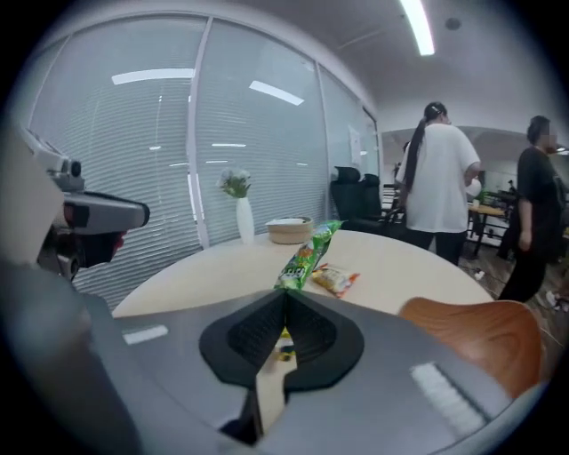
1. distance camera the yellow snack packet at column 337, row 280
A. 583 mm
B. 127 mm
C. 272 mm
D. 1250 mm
C. 272 mm
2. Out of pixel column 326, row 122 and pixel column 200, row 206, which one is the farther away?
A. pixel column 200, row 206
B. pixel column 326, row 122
B. pixel column 326, row 122
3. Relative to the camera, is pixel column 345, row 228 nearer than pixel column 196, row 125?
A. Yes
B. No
B. No
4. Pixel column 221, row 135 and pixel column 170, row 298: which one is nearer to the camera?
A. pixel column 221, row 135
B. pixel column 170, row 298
B. pixel column 170, row 298
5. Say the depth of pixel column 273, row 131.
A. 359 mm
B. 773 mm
B. 773 mm
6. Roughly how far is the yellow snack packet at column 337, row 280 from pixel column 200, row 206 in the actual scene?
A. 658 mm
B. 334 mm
A. 658 mm
